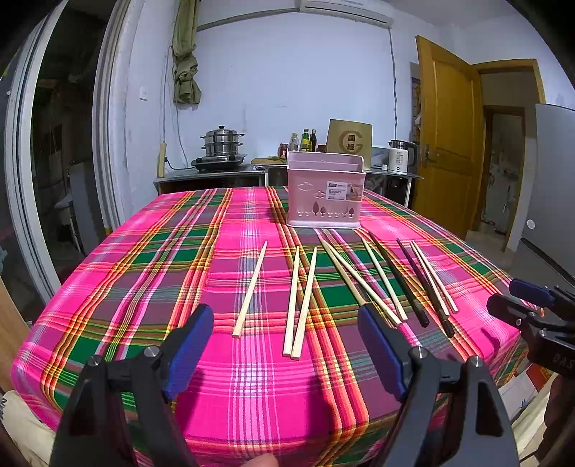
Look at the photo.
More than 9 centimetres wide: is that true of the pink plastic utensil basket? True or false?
true
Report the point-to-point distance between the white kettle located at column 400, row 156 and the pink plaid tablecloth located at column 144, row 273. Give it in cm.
The distance separating the white kettle and the pink plaid tablecloth is roughly 151 centimetres.
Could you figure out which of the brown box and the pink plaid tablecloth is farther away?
Out of the brown box and the pink plaid tablecloth, the one further from the camera is the brown box.
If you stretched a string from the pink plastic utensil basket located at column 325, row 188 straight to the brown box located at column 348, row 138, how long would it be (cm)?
The distance from the pink plastic utensil basket to the brown box is 104 centimetres.
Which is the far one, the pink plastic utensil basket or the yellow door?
Between the pink plastic utensil basket and the yellow door, the more distant from the lens is the yellow door.
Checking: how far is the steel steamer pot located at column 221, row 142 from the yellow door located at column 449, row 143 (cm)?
The yellow door lies at a distance from the steel steamer pot of about 172 centimetres.
